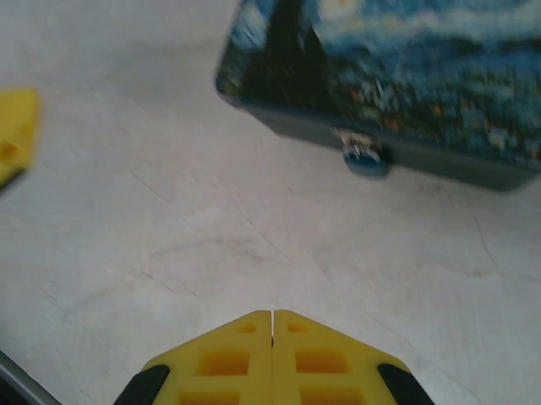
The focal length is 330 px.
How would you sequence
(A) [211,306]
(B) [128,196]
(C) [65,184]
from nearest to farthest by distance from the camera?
(A) [211,306], (B) [128,196], (C) [65,184]

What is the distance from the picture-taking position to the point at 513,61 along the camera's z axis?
0.129 metres

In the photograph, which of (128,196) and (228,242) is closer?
(228,242)

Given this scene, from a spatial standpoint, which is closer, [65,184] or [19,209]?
[65,184]

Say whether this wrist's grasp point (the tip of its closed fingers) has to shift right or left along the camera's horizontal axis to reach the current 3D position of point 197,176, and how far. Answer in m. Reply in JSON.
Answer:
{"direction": "left", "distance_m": 0.060}

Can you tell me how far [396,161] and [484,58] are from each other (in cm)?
7.9

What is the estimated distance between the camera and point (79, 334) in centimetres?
32.0

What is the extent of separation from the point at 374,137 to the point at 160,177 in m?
0.207

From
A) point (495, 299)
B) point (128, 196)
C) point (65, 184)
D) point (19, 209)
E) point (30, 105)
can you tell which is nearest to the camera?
point (30, 105)

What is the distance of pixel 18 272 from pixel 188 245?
0.242 metres

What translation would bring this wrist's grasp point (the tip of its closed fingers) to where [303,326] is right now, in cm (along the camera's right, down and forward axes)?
(0.7, -0.5, -1.3)

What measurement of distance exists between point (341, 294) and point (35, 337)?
33.0 cm

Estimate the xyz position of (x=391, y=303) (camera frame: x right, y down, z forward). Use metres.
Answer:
(0.078, 0.062, 0.206)

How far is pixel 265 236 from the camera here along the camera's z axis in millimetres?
248

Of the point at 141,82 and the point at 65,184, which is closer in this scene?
the point at 141,82

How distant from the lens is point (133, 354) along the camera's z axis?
288mm

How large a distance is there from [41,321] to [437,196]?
1.285 feet

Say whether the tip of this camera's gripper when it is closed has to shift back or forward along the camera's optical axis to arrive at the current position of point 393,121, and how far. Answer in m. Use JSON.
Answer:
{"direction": "forward", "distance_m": 0.053}

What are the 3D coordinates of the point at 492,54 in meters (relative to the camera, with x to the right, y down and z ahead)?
(0.091, -0.060, 0.132)

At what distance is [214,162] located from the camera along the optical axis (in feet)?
0.905

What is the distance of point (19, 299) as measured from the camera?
1.204 feet

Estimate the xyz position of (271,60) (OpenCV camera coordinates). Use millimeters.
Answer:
(3, -77, 177)

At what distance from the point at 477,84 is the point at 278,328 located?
126mm

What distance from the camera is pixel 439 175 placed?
0.652ft

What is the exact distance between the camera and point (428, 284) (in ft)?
0.651

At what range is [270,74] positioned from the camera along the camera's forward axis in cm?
17.6

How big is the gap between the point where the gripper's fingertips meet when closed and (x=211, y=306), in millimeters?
179
